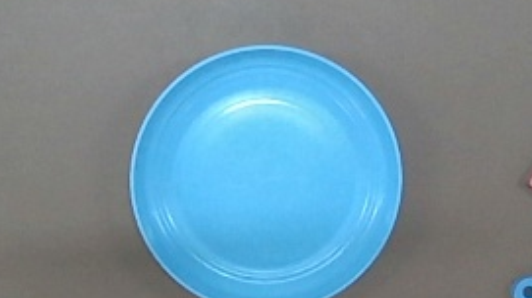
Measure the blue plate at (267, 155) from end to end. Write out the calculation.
Physical size ≈ 19.7 cm
Endpoints: (171, 274), (361, 85)
Size in the image = √((361 − 171)² + (274 − 85)²) = 268 px
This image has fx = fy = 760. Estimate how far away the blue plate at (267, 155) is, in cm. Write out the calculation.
Distance = focal length × physical size ÷ size in the image = 760 × 19.7 ÷ 268 = 55.9 cm
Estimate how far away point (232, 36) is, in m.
0.56
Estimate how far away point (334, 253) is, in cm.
57.6
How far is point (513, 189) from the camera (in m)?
0.58
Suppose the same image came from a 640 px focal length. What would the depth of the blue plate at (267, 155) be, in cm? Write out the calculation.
Distance = focal length × physical size ÷ size in the image = 640 × 19.7 ÷ 268 = 47.0 cm
